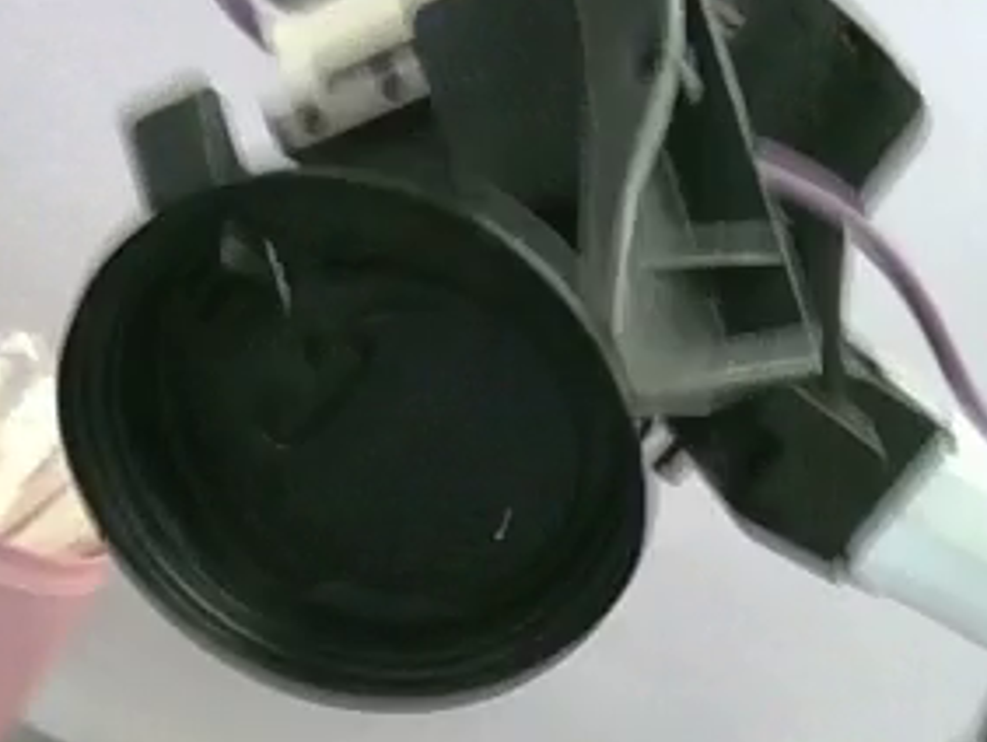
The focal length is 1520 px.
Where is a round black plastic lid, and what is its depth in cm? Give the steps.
Location: (341, 407)
Edges: (223, 187), (477, 694)
Size in pixels = √((477 - 223)² + (694 - 187)²) = 567 px
Real size ≈ 8.7 cm
Distance = focal length × real size / size in pixels = 1520 × 8.7 / 567 = 23.3 cm
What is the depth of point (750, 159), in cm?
30.0
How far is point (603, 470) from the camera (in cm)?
23.2
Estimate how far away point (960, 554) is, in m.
0.47
